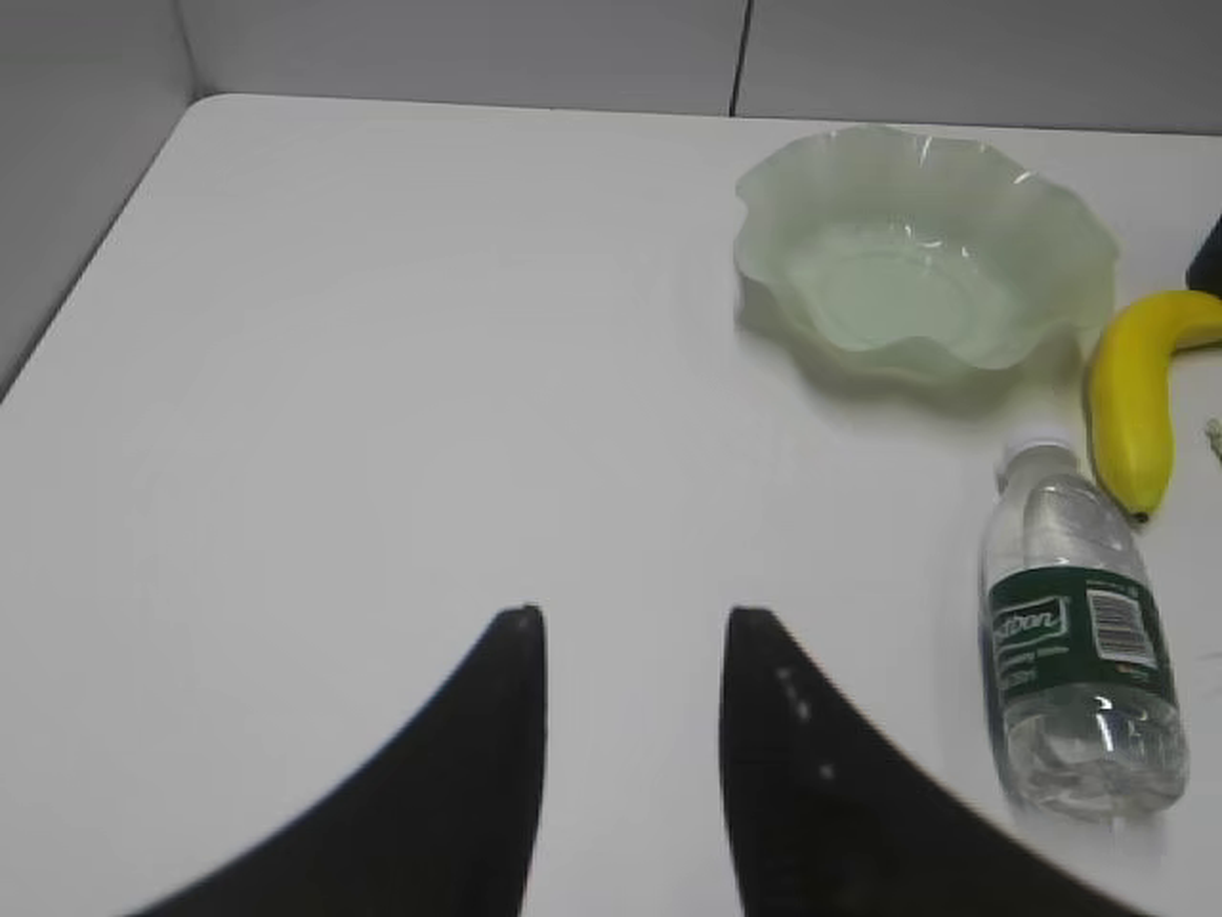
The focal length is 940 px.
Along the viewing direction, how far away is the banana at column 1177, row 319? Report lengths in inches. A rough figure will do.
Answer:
I'd say 21 inches.
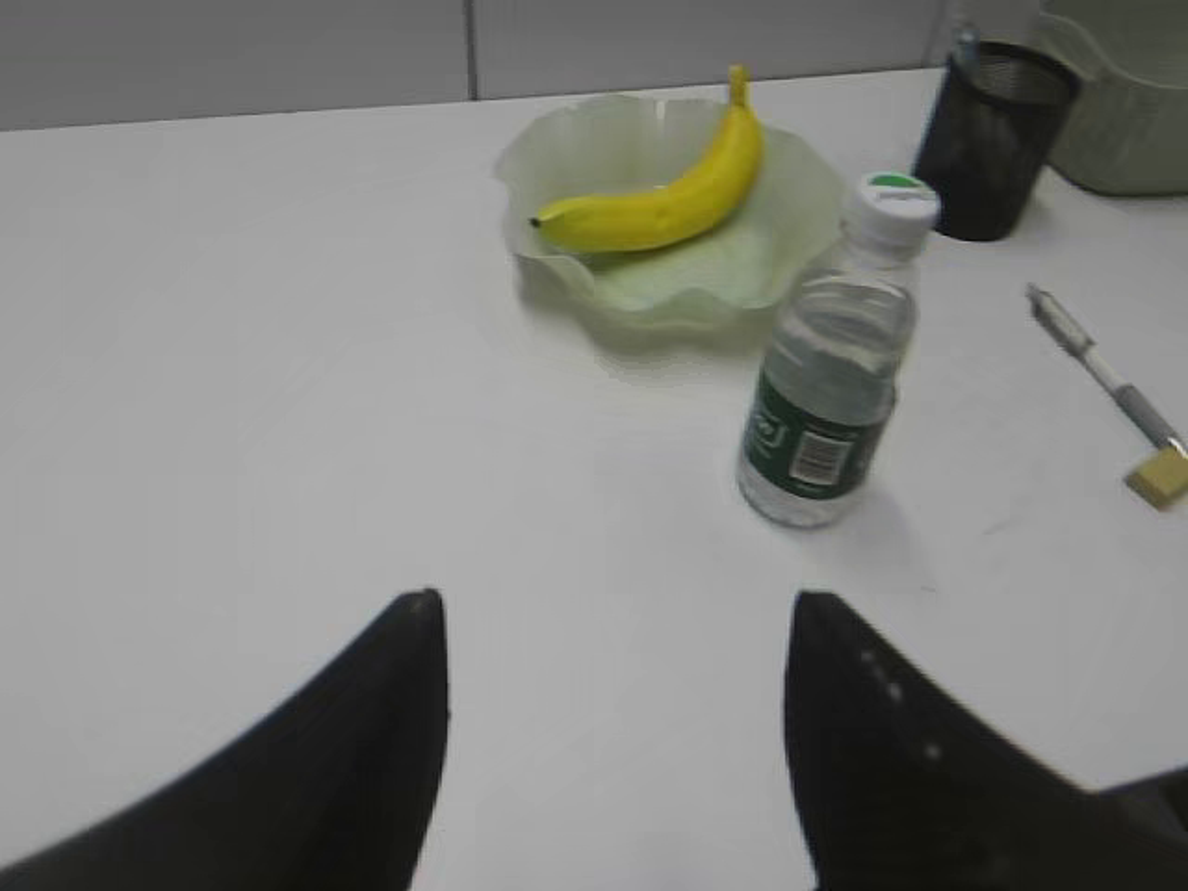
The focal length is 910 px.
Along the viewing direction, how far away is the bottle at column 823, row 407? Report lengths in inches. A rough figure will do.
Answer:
I'd say 15 inches.
